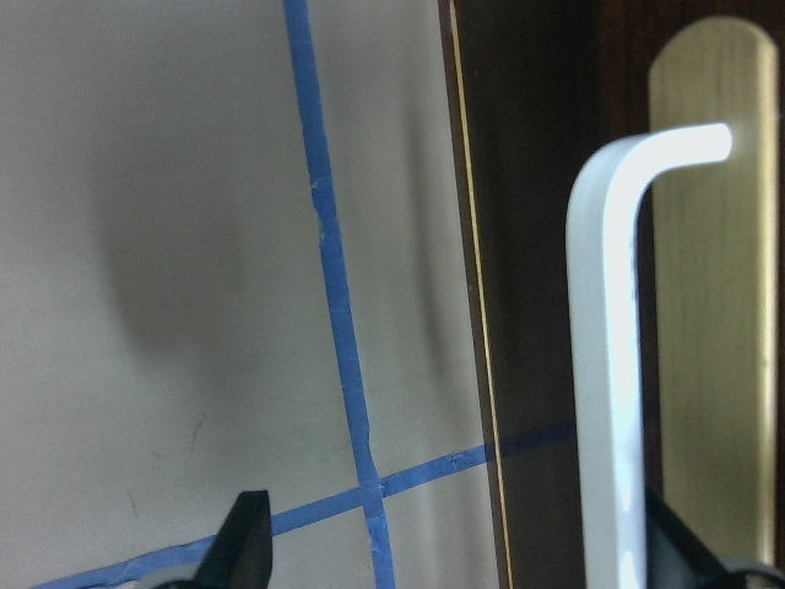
Does pointing the jaws straight at the white handle located at column 606, row 368 require an upward or a downward shift in the gripper camera image?
up
What is the distance between the camera and the white handle located at column 606, row 368 (mm)? Leave out the unit.
127
Left or right: which way must the jaws travel to line up with the white handle located at column 606, row 368?
right
